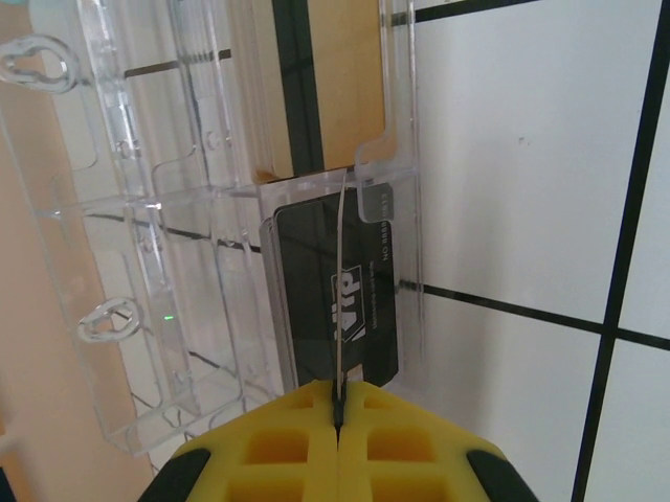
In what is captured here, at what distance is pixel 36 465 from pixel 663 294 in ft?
1.75

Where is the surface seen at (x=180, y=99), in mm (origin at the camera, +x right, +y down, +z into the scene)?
(-86, -87, 232)

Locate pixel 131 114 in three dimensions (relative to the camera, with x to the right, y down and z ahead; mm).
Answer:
(-132, -91, 269)

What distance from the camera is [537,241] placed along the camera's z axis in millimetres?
136

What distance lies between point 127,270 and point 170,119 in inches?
6.25

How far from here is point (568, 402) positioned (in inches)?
5.73

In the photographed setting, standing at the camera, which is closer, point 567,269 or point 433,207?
point 567,269

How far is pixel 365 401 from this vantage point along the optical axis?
8.1cm

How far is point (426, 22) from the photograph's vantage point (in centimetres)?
13.7

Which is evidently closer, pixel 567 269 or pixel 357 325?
pixel 567 269

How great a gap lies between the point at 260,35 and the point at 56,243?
14.56 inches

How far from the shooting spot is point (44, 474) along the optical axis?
421mm

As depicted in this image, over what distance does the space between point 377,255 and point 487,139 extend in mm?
57

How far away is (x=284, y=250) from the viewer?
5.26 inches

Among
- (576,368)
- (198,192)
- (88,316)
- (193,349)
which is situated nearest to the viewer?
(576,368)

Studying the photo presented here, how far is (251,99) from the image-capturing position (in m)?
0.12

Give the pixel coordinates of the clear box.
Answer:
(135, 263)

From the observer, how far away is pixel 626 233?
4.72 inches
